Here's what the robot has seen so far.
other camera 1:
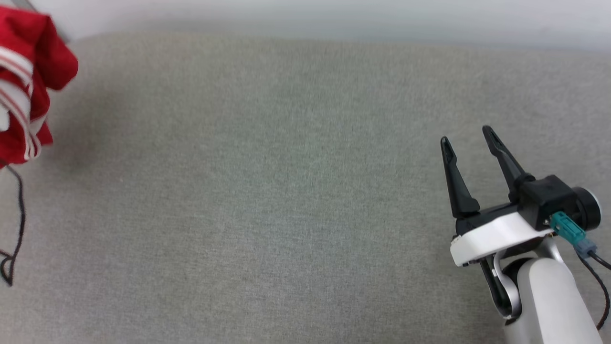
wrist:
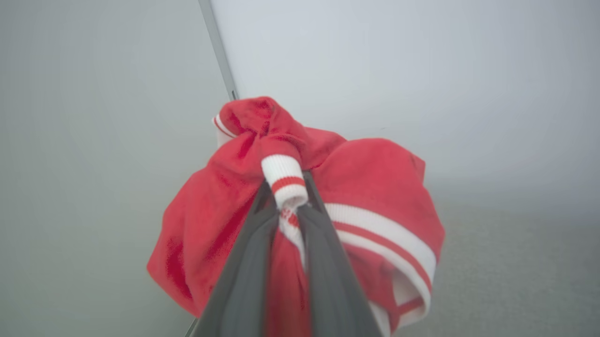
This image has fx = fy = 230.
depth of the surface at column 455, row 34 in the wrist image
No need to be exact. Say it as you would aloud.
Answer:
Three hundred fifty millimetres.
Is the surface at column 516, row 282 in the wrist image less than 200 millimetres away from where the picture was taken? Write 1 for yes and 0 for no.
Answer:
0
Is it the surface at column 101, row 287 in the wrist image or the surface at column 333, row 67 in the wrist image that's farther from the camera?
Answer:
The surface at column 333, row 67 in the wrist image.
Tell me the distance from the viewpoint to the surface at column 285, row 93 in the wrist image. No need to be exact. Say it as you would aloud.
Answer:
Five hundred thirty-one millimetres.
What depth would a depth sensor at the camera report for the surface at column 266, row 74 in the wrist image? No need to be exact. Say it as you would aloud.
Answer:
Five hundred nineteen millimetres.
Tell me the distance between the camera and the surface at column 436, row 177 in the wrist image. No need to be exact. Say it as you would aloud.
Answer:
Five hundred eight millimetres.
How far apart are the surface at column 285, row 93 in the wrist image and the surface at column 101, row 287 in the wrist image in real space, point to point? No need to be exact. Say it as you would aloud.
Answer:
Four hundred eighty-three millimetres.
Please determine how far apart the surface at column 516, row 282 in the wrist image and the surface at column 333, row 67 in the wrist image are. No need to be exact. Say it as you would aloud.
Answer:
Four hundred thirty-seven millimetres.
